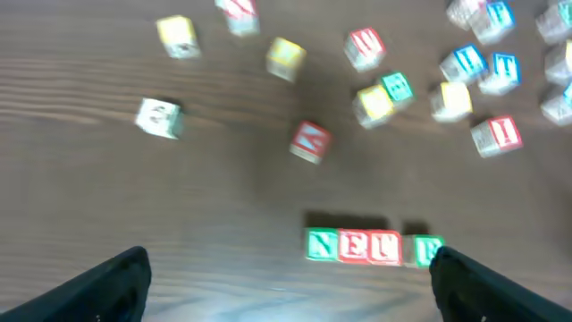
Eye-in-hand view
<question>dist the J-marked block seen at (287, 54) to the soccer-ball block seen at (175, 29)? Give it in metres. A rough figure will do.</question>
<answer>0.13 metres</answer>
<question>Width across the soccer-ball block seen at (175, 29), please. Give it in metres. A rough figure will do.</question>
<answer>0.04 metres</answer>
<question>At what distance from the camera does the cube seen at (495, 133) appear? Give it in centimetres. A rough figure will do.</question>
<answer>31 centimetres</answer>
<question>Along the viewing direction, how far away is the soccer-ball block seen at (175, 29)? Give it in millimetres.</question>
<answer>321 millimetres</answer>
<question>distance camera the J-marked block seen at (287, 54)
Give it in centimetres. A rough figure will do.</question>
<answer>32 centimetres</answer>
